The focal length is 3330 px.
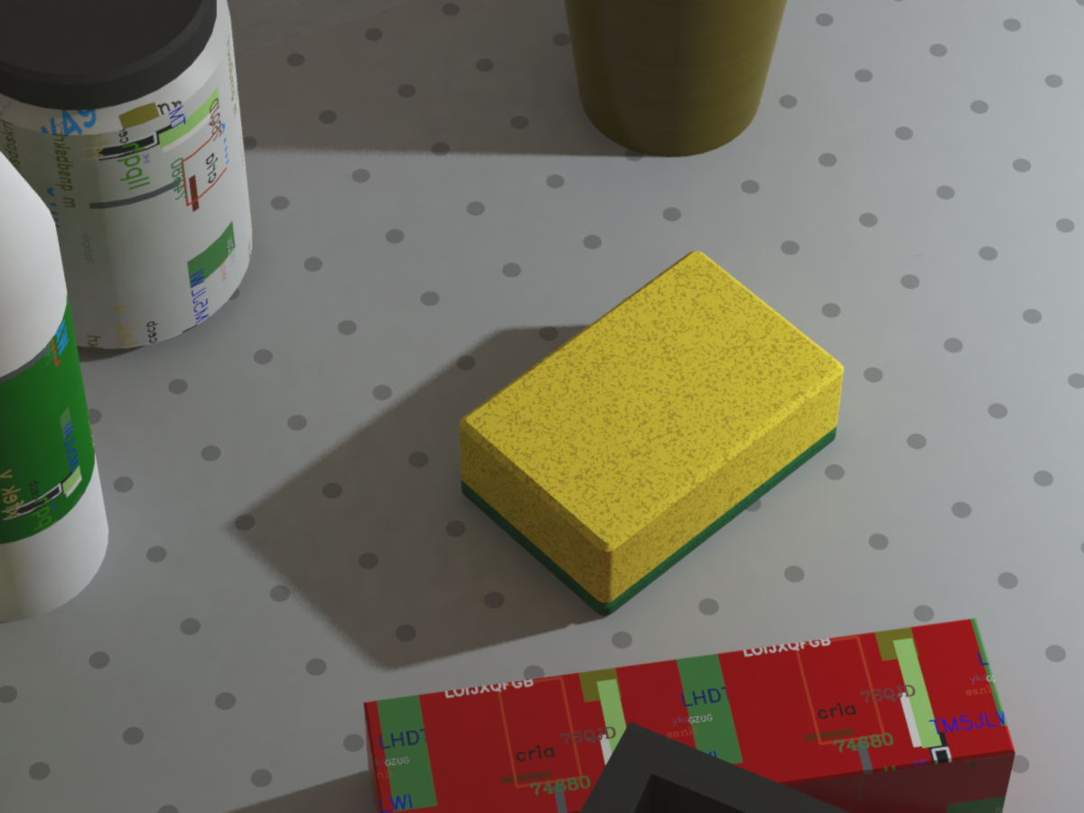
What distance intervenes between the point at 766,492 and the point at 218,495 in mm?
169

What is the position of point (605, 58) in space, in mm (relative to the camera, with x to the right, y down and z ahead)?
(21, -113, 1078)

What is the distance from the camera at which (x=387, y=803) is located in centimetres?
91.7

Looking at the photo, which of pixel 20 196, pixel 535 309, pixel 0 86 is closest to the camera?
pixel 20 196

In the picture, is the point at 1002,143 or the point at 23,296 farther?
the point at 1002,143

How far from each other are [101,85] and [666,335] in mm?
189

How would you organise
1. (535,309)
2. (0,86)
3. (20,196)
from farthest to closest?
(535,309), (0,86), (20,196)

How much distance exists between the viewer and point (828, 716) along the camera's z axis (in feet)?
3.067

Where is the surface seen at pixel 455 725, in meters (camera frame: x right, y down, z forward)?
(-0.024, 0.090, 0.933)

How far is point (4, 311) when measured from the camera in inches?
35.09

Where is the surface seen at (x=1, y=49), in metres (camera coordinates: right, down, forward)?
(-0.157, -0.104, 0.967)

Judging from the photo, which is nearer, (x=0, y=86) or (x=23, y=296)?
(x=23, y=296)

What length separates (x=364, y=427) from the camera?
41.05 inches

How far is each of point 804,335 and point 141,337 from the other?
209 millimetres

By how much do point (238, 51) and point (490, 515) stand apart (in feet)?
4.575

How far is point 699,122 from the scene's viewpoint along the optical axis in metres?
1.096

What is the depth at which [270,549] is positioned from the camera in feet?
3.328

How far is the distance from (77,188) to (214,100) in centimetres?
4.9

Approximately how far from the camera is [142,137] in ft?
3.219

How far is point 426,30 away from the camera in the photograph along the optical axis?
45.16 inches

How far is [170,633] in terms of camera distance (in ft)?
3.266

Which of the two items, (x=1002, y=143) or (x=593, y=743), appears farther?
(x=1002, y=143)

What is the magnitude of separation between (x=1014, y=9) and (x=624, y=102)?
0.508ft
